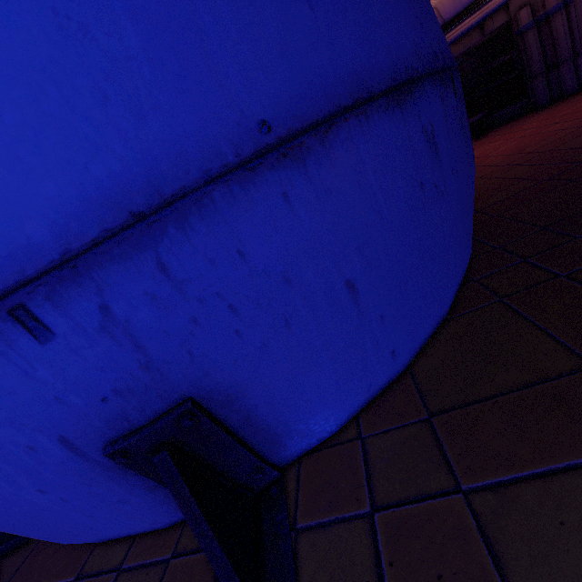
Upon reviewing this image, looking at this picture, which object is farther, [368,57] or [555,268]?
[555,268]

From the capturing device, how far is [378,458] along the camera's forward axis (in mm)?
1695

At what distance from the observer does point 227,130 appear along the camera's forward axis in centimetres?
116

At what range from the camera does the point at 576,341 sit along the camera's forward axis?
1.71 meters

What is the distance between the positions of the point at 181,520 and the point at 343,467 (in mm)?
1217

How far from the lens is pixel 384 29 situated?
60.2 inches

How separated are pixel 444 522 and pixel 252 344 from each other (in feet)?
3.80

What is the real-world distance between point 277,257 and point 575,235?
288 cm

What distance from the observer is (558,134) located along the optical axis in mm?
5457

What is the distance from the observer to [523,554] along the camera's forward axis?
1.09m

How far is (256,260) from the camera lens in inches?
50.6

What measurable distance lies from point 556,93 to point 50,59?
1208 centimetres

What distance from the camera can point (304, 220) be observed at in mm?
1347

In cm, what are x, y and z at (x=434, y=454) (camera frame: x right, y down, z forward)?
(77, 88, 156)

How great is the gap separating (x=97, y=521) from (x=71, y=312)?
1485 millimetres

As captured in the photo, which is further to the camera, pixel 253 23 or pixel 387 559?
pixel 387 559

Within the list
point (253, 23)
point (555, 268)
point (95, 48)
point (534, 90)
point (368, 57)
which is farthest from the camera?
point (534, 90)

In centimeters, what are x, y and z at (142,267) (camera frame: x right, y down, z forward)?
(-59, -9, 115)

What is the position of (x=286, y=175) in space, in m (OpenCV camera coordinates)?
(-0.02, -0.50, 1.27)

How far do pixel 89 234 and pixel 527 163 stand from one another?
20.9 ft

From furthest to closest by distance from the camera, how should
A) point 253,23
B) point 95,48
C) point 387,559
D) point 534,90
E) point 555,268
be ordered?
point 534,90 → point 555,268 → point 387,559 → point 253,23 → point 95,48

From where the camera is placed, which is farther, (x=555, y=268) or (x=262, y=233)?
(x=555, y=268)

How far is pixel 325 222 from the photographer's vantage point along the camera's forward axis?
1.40m
